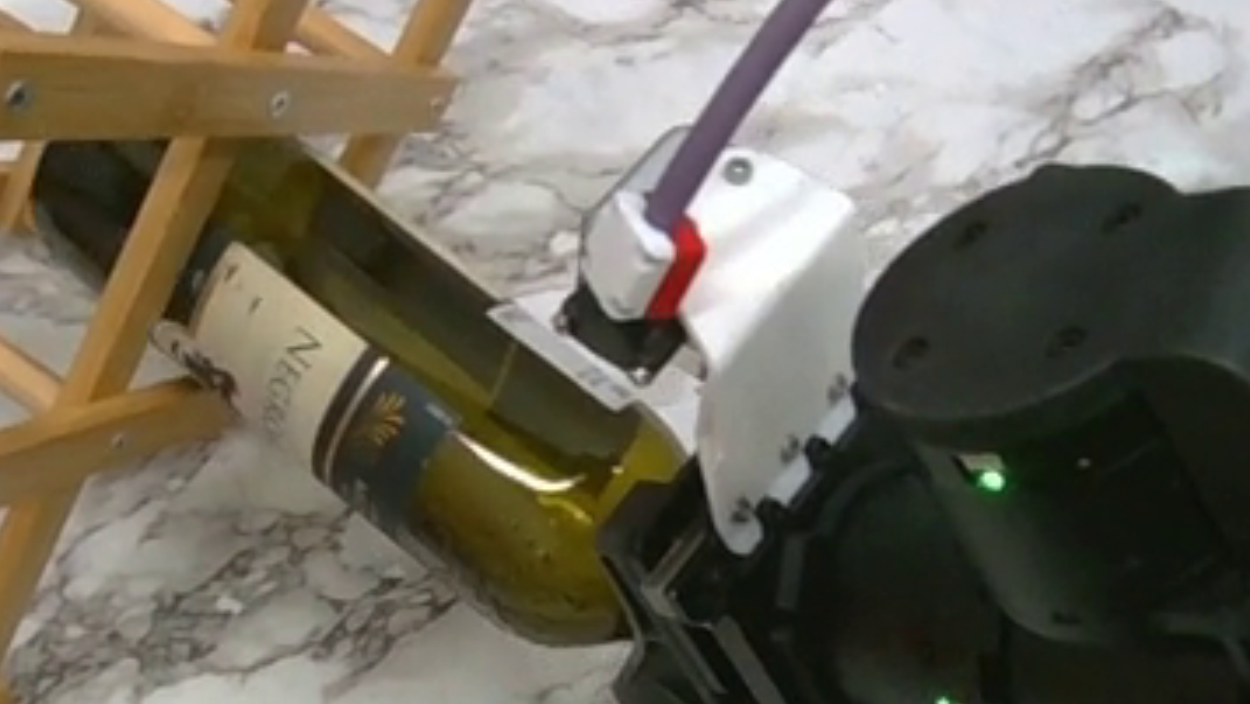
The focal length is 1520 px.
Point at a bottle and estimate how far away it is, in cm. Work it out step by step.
Position in the image: (470, 429)
Endpoints: (351, 503), (497, 302)
Span in the image = √((497 - 351)² + (503 - 302)²) = 248 px
Physical span ≈ 6.7 cm
Depth = focal length × physical span / span in the image = 1520 × 6.7 / 248 = 41.1 cm
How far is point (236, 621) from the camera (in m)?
0.495
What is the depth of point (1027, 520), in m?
0.238
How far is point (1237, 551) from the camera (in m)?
0.236
